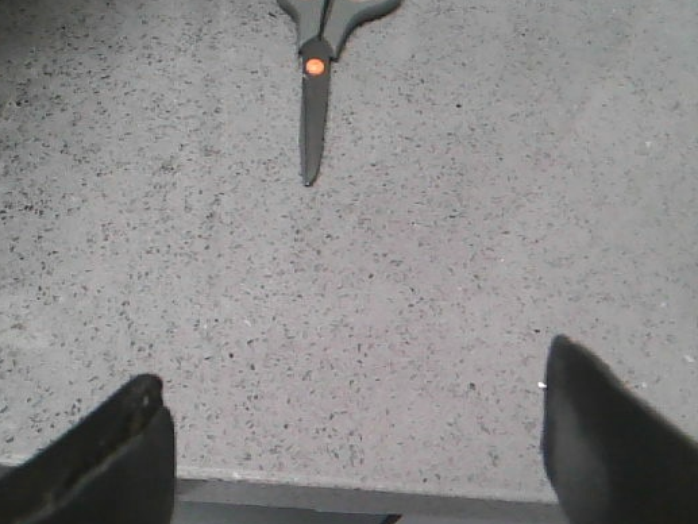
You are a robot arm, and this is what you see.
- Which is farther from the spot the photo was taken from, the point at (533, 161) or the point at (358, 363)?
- The point at (533, 161).
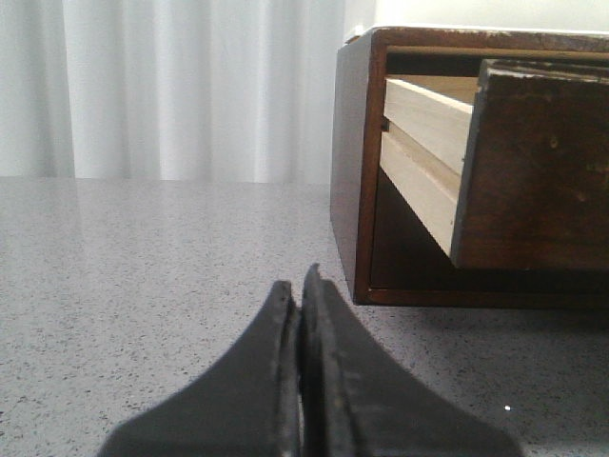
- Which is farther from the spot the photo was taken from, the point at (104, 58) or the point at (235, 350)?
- The point at (104, 58).
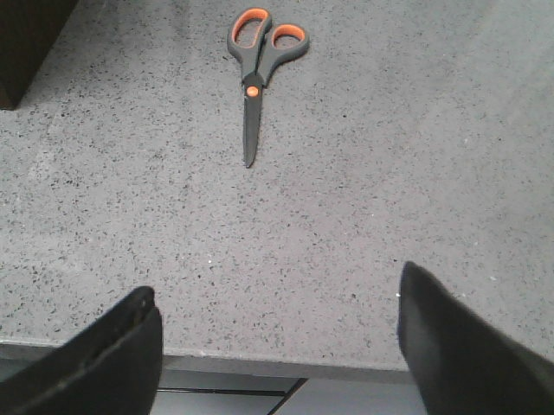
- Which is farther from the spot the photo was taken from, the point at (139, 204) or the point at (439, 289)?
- The point at (139, 204).
